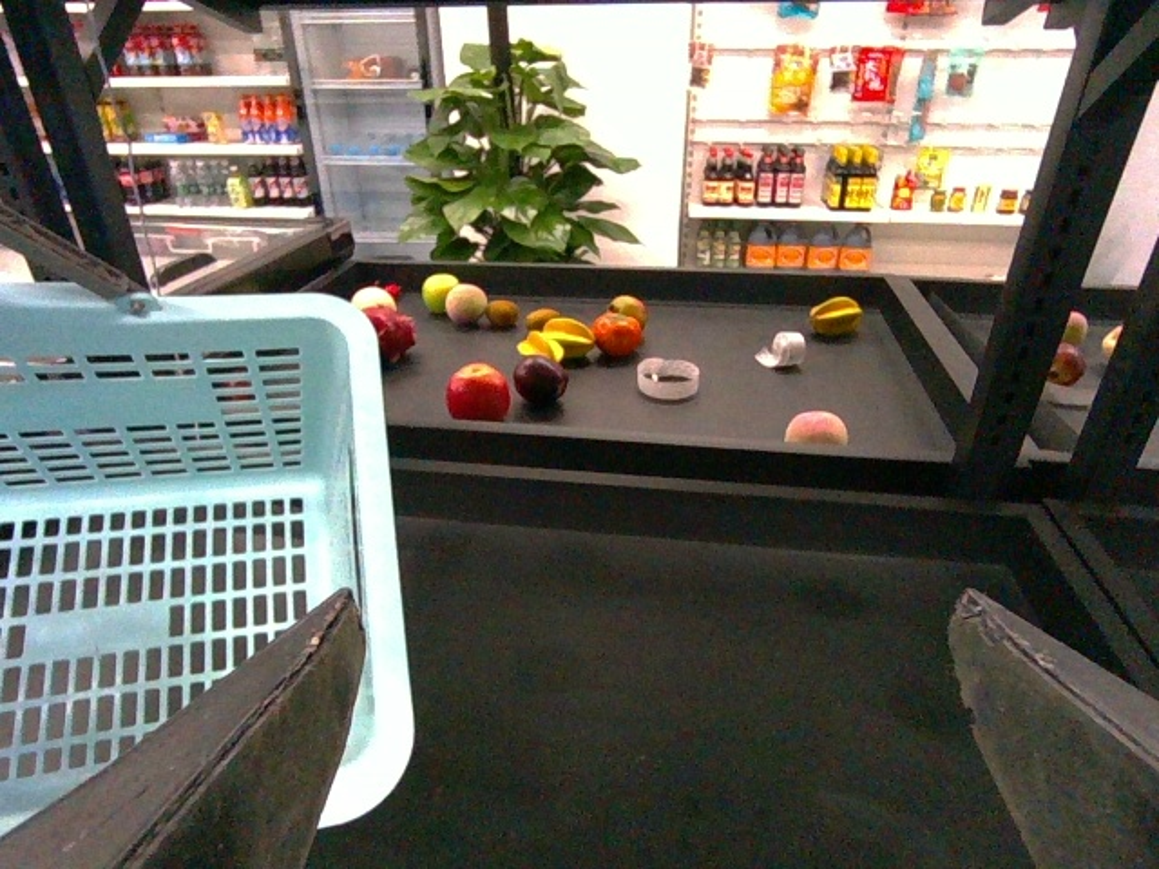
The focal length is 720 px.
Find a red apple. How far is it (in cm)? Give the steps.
Location: (477, 390)
Endpoints: (446, 391), (511, 391)
Apparent size = 511 - 446 = 65 px
True size ≈ 9.6 cm
Depth = focal length × true size / apparent size = 720 × 9.6 / 65 = 106.3 cm
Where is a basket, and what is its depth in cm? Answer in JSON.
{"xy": [163, 542], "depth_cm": 50.0}
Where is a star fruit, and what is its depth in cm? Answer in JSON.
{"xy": [835, 317], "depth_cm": 132.4}
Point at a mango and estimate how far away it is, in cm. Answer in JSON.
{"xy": [567, 328], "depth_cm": 127.6}
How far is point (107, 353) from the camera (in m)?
0.391
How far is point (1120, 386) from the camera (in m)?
0.713
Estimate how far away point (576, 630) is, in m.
0.694
